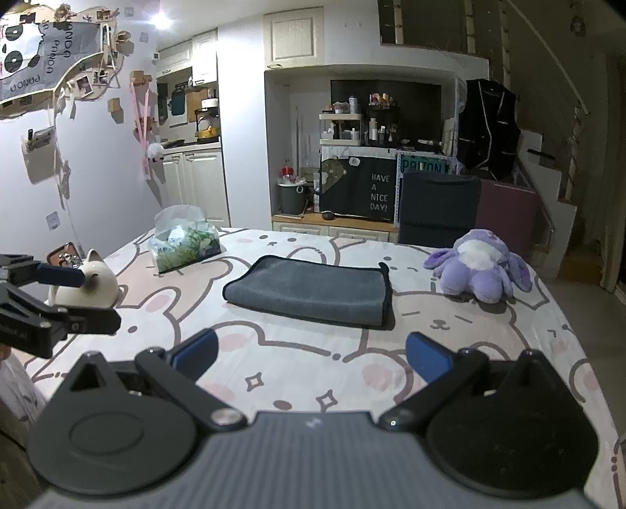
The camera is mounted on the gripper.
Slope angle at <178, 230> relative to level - 36°
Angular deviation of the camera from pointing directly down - 63°
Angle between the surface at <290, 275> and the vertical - 87°
